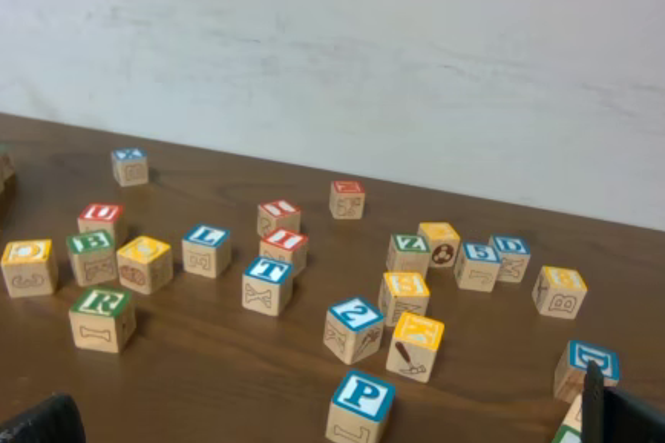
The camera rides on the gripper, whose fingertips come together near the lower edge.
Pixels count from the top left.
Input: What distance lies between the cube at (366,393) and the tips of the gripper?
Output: The distance separating the cube at (366,393) from the fingertips is 19.1cm.
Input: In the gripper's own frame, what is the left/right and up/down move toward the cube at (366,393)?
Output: The alignment correction needed for the cube at (366,393) in gripper coordinates is 2.0cm right and 11.4cm down.
